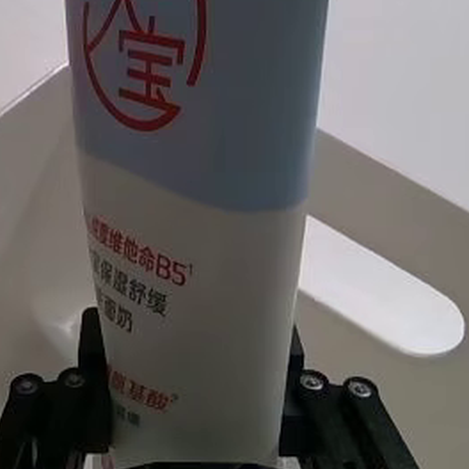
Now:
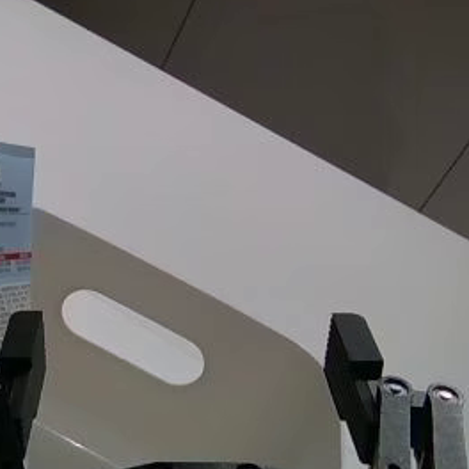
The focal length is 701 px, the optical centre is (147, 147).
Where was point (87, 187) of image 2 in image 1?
hidden
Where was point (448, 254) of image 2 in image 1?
out of view
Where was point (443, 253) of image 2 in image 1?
out of view
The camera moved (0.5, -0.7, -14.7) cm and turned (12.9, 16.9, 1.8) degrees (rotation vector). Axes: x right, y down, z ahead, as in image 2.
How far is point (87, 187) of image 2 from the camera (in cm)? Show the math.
Match in image 1: hidden, so can't triangulate
Depth ≈ 65.7 cm
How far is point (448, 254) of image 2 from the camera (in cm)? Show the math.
Match in image 1: out of view, so can't triangulate
Depth ≈ 81.6 cm
